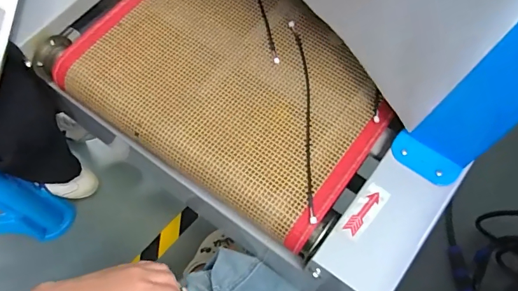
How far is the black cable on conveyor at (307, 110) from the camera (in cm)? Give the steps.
Opposite edges: (295, 24), (316, 224)
Physical size ≈ 24.5 cm
Size in the image = √((316 - 295)² + (224 - 24)²) = 201 px
Focal length ≈ 400 px
Distance = focal length × physical size / size in the image = 400 × 24.5 / 201 = 48.8 cm
